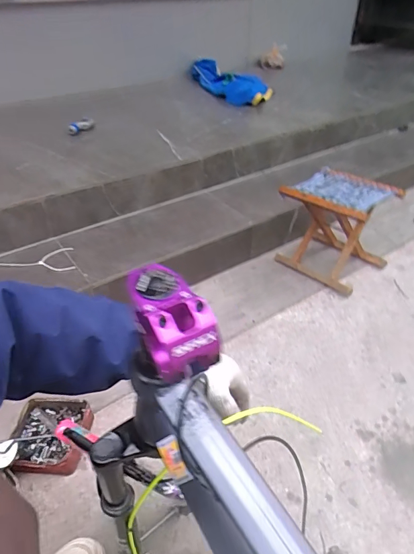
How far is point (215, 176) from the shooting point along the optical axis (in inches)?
59.75

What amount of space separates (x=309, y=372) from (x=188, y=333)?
867mm

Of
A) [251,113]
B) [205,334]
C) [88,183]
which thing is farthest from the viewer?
[251,113]

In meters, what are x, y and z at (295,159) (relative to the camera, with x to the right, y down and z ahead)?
(0.369, -0.490, 1.673)

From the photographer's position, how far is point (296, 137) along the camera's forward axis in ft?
5.223

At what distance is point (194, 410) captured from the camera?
13.37 inches

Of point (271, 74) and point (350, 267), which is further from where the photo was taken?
point (271, 74)

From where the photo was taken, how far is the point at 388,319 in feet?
3.981

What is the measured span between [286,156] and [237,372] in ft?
4.119

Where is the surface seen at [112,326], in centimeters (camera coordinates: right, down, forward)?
(-10.4, 5.4, 43.8)

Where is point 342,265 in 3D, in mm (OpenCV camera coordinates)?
(442, -38, 1301)

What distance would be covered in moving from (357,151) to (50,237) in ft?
4.338

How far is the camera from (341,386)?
1020 millimetres

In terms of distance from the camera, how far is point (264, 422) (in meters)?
0.929

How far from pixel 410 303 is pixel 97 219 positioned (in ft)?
3.509

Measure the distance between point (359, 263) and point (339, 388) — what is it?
0.531 m

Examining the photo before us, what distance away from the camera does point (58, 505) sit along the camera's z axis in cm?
79.3

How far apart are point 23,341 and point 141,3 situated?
2196mm

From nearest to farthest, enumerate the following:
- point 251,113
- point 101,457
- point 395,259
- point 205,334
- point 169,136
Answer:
1. point 205,334
2. point 101,457
3. point 395,259
4. point 169,136
5. point 251,113

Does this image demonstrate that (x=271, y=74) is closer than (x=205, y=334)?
No

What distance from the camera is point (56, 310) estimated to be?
0.399 metres

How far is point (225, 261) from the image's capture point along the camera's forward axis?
1.381 m

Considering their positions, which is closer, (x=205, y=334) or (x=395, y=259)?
(x=205, y=334)
